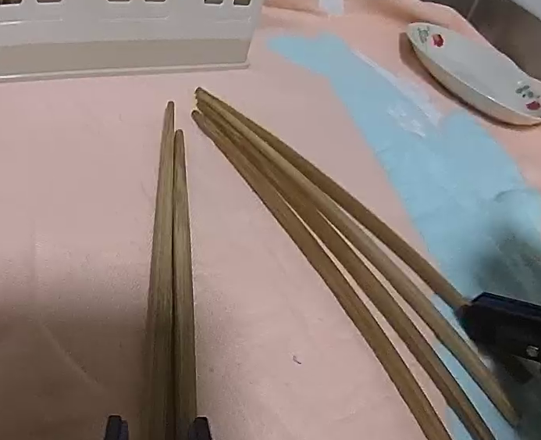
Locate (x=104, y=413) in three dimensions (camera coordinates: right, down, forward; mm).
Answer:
(-48, 57, 129)

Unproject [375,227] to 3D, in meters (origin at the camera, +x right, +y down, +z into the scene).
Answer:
(0.053, 0.003, 0.239)

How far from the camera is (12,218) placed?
17.0 centimetres

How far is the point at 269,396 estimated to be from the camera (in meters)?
0.15

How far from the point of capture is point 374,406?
0.17m

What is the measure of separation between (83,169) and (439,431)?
0.609 feet

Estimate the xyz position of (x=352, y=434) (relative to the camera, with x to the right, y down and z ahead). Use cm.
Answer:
(3.1, 7.2, 15.4)

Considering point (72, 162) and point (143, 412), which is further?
point (72, 162)

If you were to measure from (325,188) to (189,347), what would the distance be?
0.12 metres

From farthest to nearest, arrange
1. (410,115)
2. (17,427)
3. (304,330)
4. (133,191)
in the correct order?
(410,115) > (133,191) > (304,330) > (17,427)

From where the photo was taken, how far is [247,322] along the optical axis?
173mm

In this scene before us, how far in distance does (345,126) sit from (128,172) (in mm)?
161

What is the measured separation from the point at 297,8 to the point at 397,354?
1.283ft

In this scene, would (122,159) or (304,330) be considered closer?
(304,330)

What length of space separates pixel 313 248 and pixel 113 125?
0.389 feet

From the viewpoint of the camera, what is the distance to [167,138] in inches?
9.44

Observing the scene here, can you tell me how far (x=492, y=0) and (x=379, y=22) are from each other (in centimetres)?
24.3

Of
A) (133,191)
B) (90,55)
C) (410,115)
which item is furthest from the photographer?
(410,115)

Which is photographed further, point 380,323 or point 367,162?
point 367,162

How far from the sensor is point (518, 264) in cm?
27.4

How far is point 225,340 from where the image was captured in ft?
0.54

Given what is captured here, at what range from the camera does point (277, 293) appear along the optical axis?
188 millimetres

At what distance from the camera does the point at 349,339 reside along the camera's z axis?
18.4 centimetres
